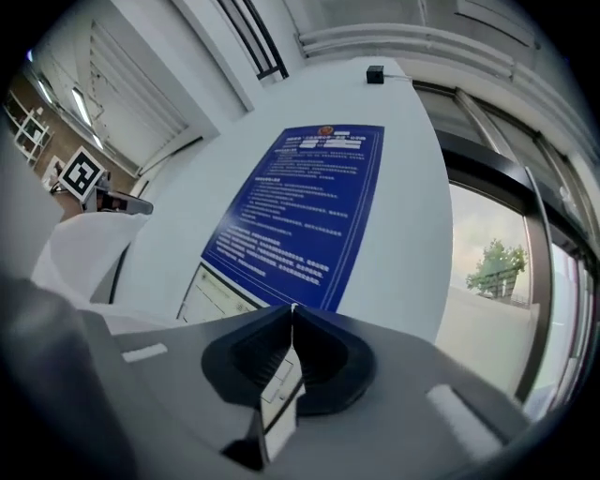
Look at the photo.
Operator: Camera-to-spot at pixel (218, 282) range? Reply in plain English.
Robot: Roughly 9.5 inches.
Operator: How far back from the lens is the spot at pixel (417, 163)? Reply in plain English.
Robot: Approximately 8.2 inches.
Operator: Could you check if the spot at pixel (403, 277) is closer to the camera than 3 inches?
Robot: no
Operator: What distance is the spot at pixel (347, 144) from the camera at? Reply in plain English.
Robot: Around 10.9 inches.
Operator: At what distance from the camera does the spot at pixel (271, 220) appear? Reply in plain English.
Robot: It's about 10.0 inches away.
Operator: Answer this for the image: the spot at pixel (290, 116) closer to the camera than the spot at pixel (187, 248)?
Robot: no
